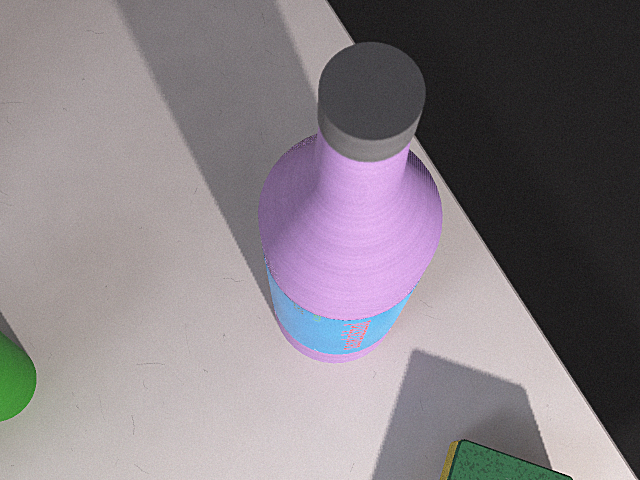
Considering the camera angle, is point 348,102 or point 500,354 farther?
point 500,354

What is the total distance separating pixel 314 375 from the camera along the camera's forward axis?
0.511m

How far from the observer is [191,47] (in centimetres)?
56.9

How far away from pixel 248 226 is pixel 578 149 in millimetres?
1147

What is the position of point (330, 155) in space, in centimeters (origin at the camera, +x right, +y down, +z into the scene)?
(0.3, -2.6, 25.5)

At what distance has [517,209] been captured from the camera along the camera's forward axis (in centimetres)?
151.1

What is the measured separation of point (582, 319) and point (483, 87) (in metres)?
0.465

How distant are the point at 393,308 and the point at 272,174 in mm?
85

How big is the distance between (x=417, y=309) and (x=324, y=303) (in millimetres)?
193

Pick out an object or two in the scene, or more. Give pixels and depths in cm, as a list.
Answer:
- bottle (351,209): 28.8 cm

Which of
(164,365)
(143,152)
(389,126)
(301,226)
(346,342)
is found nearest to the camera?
(389,126)

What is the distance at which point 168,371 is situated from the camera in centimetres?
51.0

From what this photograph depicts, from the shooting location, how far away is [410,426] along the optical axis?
1.654 ft

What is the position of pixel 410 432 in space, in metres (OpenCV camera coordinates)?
(0.054, 0.116, 0.503)

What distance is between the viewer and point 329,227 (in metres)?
0.300

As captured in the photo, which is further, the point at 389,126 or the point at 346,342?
the point at 346,342

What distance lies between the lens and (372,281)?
32.4cm

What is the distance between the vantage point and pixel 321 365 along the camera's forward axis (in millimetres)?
513
